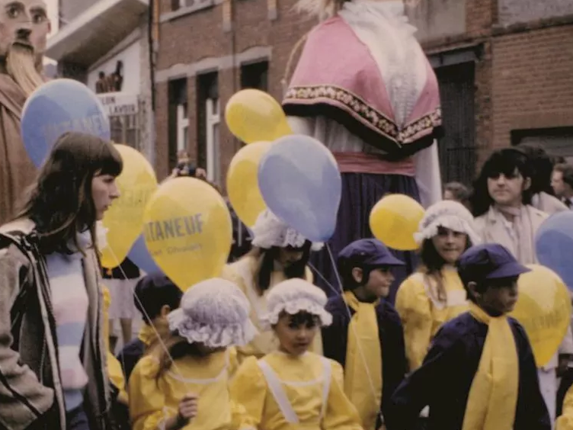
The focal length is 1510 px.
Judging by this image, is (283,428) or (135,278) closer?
(283,428)

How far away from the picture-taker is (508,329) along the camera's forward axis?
615 cm

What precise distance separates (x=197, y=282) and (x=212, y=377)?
0.57 meters

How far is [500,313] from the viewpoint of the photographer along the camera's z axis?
616 cm

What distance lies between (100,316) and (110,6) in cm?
2652

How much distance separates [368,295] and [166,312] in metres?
0.92

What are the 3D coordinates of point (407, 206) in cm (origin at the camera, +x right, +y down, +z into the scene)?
(57, -4, 718)

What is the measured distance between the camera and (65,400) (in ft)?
15.1

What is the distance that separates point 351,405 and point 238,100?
7.45ft

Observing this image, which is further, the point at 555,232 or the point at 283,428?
the point at 555,232

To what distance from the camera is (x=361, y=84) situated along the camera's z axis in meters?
7.50

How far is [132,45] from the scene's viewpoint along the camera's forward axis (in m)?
31.9

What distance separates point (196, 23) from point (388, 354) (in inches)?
849

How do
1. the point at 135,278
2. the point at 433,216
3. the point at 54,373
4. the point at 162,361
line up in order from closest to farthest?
1. the point at 54,373
2. the point at 162,361
3. the point at 433,216
4. the point at 135,278

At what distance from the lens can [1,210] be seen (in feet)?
19.5

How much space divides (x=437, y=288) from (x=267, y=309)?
1054 mm

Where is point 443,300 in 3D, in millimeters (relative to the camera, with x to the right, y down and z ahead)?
(737, 398, 7096)

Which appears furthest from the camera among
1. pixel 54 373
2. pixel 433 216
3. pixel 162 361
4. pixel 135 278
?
pixel 135 278

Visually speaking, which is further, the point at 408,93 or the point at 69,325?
the point at 408,93

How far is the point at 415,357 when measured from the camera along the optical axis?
7.14 metres

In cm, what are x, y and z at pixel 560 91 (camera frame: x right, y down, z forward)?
(308, -138, 1702)

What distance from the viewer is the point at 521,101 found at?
17671 millimetres

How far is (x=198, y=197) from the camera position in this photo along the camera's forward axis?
653 cm
